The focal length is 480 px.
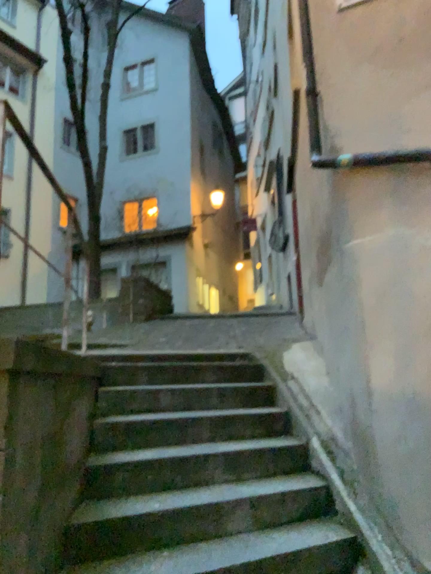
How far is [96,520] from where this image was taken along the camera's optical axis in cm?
216

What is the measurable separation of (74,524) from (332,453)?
1.61 m

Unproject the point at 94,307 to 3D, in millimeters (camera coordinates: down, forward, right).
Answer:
(217, 3953, -991)

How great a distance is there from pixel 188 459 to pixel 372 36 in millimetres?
2730

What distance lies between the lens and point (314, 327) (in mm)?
4406

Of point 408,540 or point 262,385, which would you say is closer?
point 408,540

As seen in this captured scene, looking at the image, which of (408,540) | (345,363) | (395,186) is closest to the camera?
(408,540)

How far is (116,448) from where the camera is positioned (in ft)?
9.03

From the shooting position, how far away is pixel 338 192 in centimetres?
298

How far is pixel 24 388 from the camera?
155cm

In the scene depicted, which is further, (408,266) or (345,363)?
(345,363)

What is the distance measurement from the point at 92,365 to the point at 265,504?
122cm

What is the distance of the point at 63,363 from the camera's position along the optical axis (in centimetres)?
198

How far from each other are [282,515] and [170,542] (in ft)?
2.16

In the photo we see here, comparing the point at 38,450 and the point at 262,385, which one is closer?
the point at 38,450

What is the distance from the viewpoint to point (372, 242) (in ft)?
8.81

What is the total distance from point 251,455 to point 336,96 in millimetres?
2267

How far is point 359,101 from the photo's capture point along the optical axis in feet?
9.32

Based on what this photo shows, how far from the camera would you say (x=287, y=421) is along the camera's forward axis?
3373mm

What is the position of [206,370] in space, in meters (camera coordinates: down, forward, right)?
(0.75, 4.04, -0.07)

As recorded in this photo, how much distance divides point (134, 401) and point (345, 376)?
4.63 feet

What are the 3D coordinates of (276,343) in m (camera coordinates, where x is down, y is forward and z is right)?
(0.59, 4.53, 0.58)

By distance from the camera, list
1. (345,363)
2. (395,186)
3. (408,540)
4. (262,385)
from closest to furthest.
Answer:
(408,540) → (395,186) → (345,363) → (262,385)
